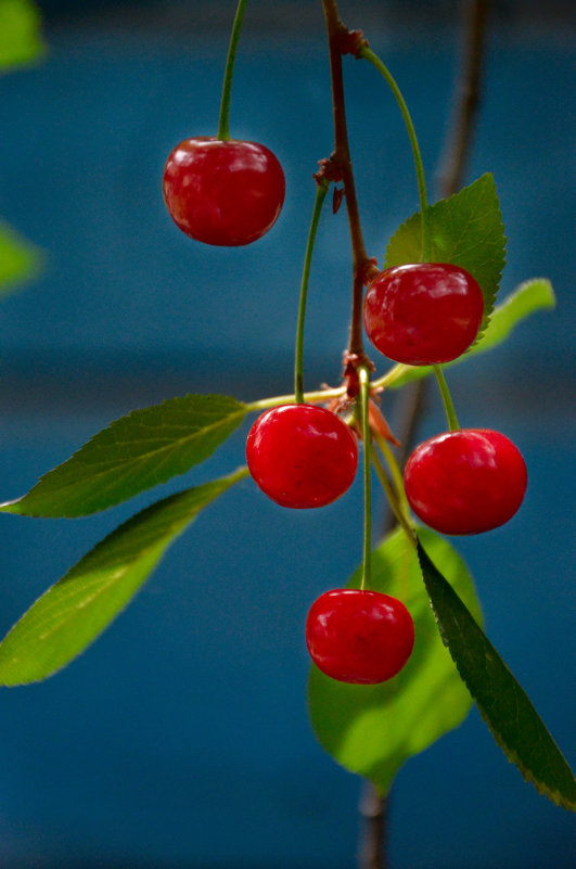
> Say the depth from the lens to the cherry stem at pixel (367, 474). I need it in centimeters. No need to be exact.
21 cm
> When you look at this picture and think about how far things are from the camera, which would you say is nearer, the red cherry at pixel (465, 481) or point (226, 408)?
The red cherry at pixel (465, 481)
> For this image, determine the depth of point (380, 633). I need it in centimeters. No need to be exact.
20 cm
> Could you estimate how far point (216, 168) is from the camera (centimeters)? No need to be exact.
19 cm
